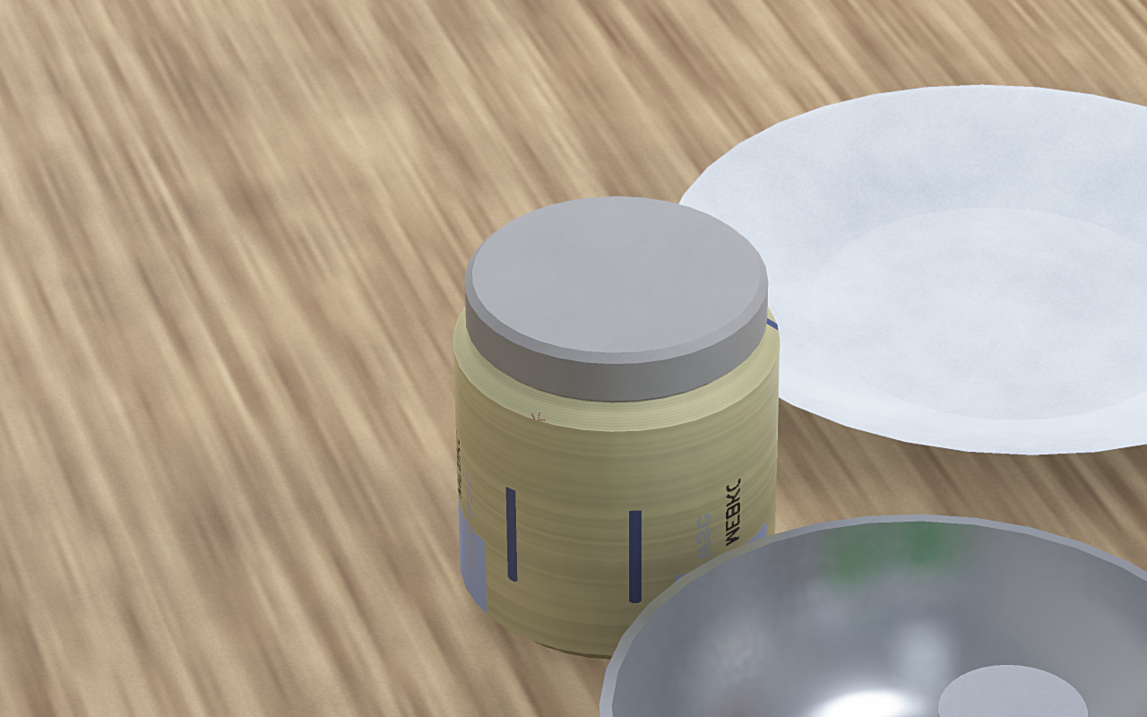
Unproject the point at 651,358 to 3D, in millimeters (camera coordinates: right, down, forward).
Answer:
(19, 0, 983)

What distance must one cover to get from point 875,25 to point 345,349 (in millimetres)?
251

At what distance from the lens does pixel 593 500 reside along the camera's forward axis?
1.002 meters

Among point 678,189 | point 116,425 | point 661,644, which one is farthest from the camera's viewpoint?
point 678,189

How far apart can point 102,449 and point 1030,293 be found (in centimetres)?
27.5

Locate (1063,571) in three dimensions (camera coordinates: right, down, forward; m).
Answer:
(0.123, 0.053, 1.003)

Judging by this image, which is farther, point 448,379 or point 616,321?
point 448,379

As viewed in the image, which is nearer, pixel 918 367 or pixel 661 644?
pixel 661 644

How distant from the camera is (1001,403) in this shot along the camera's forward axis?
3.692ft

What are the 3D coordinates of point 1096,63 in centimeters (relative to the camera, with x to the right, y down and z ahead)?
(16.9, -9.6, 129.2)

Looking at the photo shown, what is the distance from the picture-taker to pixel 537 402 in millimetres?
995

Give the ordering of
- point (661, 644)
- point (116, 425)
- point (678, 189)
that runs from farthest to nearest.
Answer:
point (678, 189), point (116, 425), point (661, 644)

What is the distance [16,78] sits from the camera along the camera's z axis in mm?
1289

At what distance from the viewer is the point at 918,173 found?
47.94 inches

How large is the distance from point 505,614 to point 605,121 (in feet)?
0.884

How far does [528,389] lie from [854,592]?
0.098 meters

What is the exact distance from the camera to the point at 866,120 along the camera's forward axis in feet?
4.019

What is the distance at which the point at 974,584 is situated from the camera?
3.318ft

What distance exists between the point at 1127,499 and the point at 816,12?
28.4 cm

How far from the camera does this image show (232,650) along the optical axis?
1042mm

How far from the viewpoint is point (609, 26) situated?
1315 millimetres

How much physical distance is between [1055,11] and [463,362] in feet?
1.240

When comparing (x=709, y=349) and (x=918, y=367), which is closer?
(x=709, y=349)
